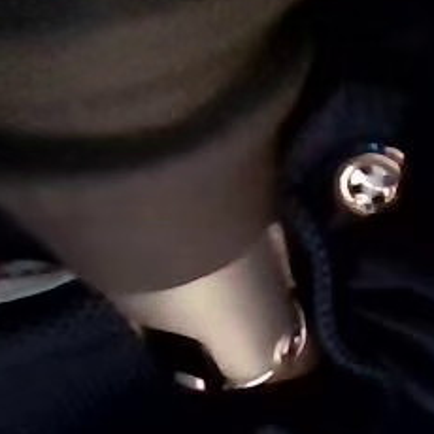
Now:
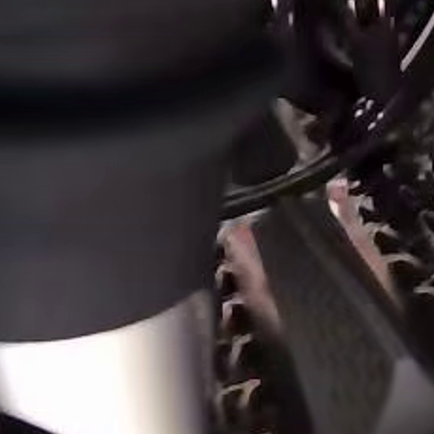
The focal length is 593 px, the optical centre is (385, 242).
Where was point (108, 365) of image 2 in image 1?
moved
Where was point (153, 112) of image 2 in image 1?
on the gripper
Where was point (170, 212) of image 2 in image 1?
on the gripper
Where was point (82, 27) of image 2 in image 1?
on the gripper
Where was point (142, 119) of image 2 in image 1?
on the gripper
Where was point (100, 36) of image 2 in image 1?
on the gripper
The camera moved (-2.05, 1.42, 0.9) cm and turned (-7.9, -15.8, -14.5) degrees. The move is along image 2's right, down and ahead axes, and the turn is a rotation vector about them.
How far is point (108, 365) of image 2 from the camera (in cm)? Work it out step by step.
In image 1: it moved, so can't triangulate
Estimated depth ≈ 6.6 cm
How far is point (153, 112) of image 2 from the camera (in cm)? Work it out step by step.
In image 1: it moves with the camera, so can't triangulate
Estimated depth ≈ 5.2 cm
